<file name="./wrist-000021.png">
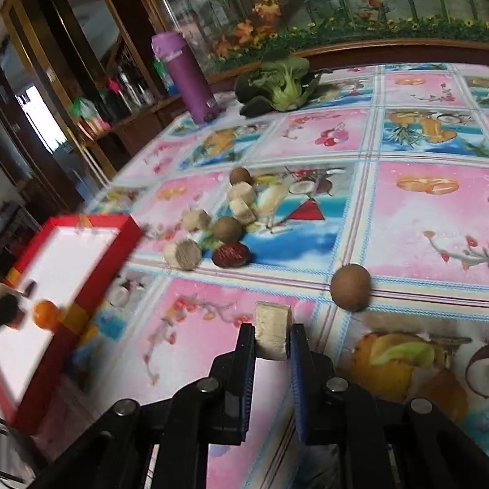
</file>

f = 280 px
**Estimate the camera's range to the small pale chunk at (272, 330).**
around 114 mm

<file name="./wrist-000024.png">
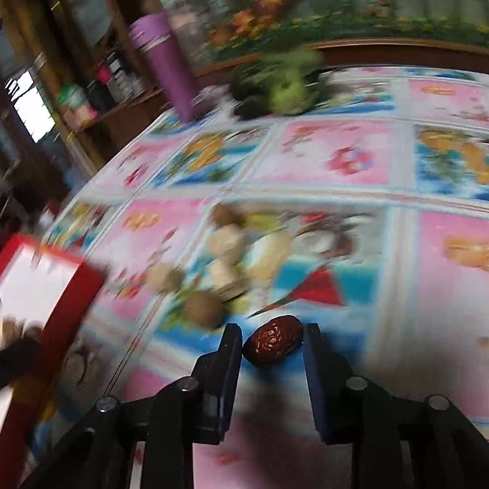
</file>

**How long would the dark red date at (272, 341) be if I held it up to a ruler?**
around 30 mm

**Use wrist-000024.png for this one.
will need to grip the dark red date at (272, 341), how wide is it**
around 18 mm

